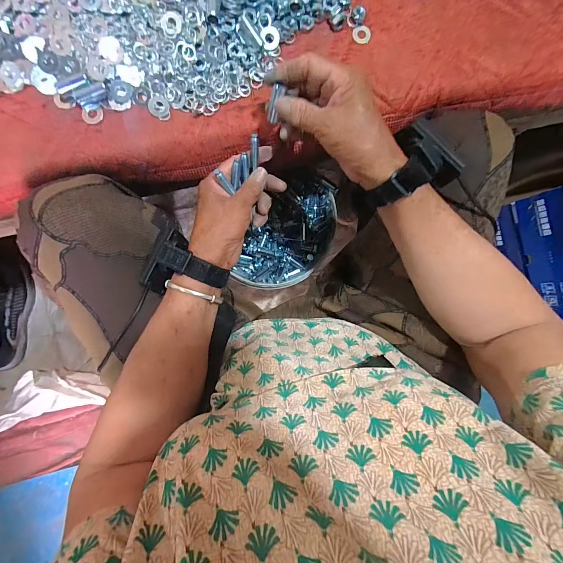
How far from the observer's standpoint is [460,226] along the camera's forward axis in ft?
1.004

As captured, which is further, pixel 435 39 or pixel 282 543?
pixel 435 39

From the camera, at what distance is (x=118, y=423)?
289mm

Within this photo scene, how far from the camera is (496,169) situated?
13.14 inches

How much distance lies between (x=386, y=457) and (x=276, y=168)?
0.460 metres

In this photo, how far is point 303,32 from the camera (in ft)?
1.142

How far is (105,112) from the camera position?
12.93 inches

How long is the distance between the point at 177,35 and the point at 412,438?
0.434 meters

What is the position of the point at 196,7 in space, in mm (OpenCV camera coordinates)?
(-89, -286, 320)

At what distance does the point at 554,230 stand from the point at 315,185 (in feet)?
1.786

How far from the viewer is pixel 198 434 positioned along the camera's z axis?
0.248 metres

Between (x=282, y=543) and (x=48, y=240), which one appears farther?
(x=48, y=240)

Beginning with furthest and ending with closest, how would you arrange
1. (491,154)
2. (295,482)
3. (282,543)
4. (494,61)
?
1. (494,61)
2. (491,154)
3. (295,482)
4. (282,543)

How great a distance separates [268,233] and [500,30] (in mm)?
405

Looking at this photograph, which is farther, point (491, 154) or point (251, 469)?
point (491, 154)

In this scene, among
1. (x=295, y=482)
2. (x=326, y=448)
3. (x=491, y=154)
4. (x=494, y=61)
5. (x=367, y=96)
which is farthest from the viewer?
(x=494, y=61)

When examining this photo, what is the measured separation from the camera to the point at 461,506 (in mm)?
185

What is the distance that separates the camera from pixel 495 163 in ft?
1.095

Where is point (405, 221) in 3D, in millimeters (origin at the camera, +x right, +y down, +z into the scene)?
(125, -61, 309)

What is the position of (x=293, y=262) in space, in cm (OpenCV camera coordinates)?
(2.3, -3.7, 60.3)

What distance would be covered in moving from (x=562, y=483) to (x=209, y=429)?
0.232 metres

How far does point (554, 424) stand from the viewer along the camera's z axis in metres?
0.216

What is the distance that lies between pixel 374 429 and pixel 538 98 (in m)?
0.466
